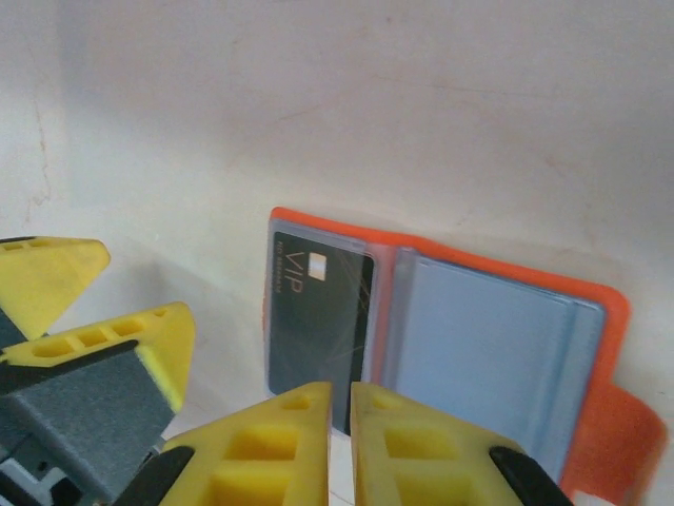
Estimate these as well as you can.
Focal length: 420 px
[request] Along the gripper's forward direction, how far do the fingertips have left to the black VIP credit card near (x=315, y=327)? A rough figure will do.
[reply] About 8cm.
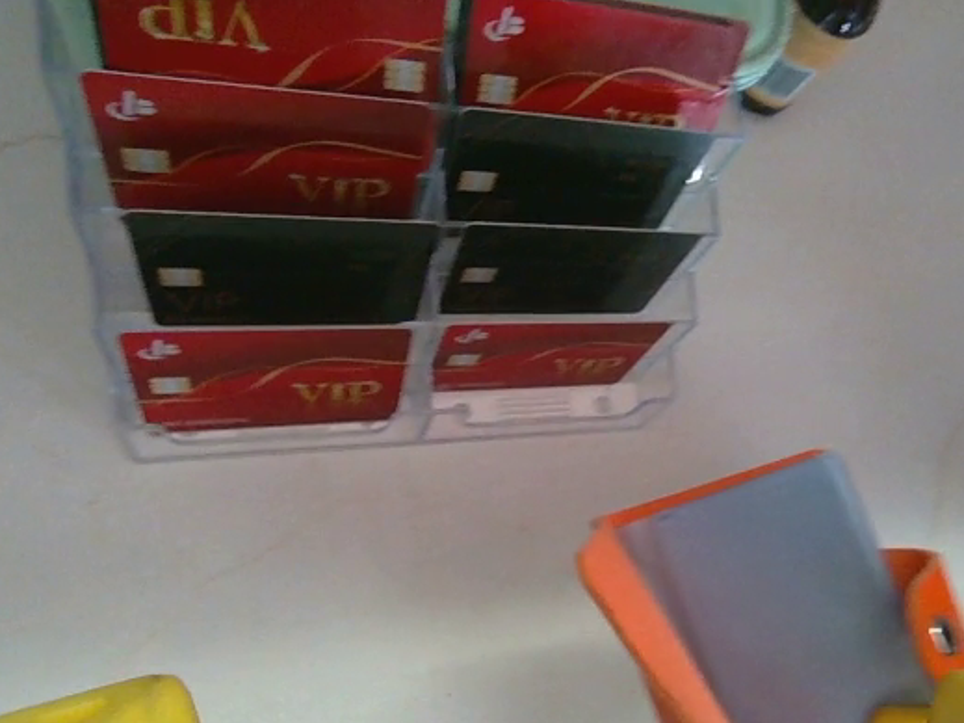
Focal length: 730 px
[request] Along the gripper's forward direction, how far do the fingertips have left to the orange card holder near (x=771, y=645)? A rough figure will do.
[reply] About 8cm.
